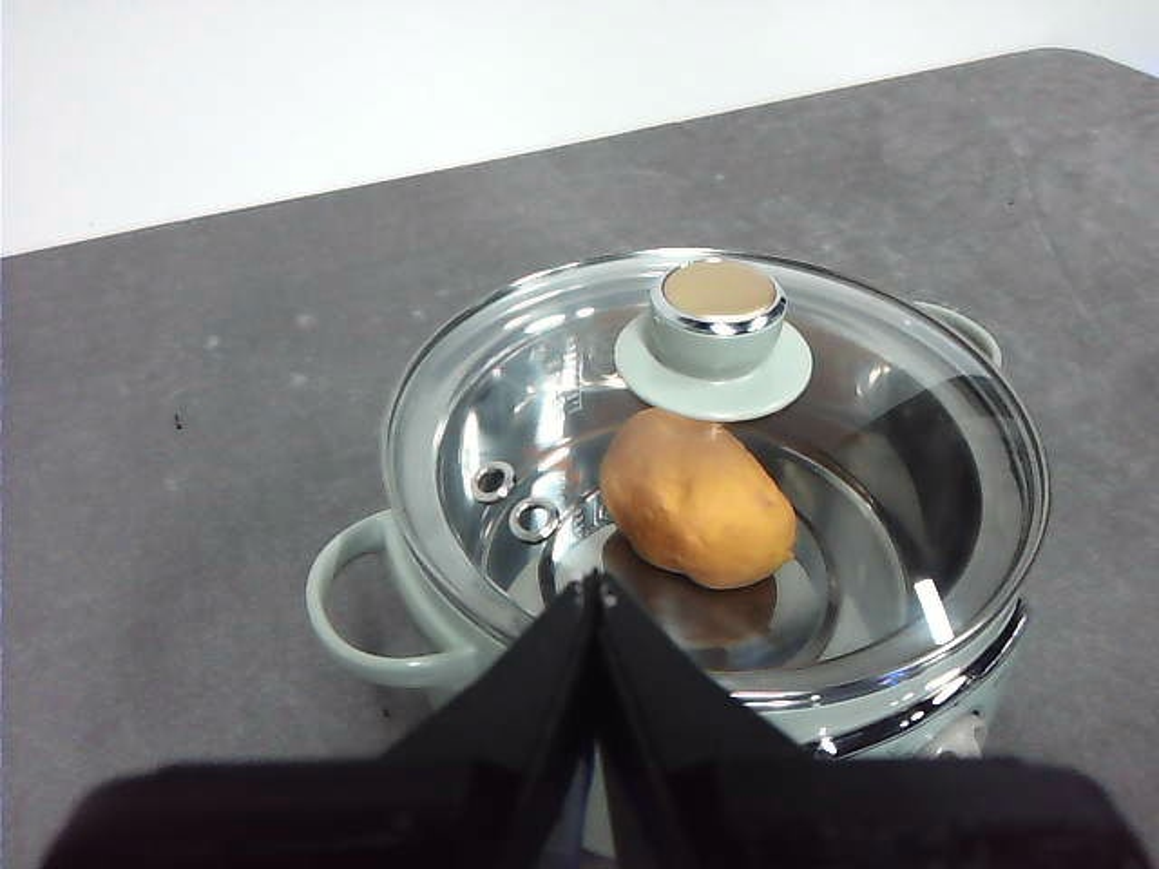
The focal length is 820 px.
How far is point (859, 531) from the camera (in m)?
0.380
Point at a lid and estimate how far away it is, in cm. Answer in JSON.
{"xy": [908, 462], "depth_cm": 35.9}
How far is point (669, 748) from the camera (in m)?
0.080
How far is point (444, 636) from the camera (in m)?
0.261
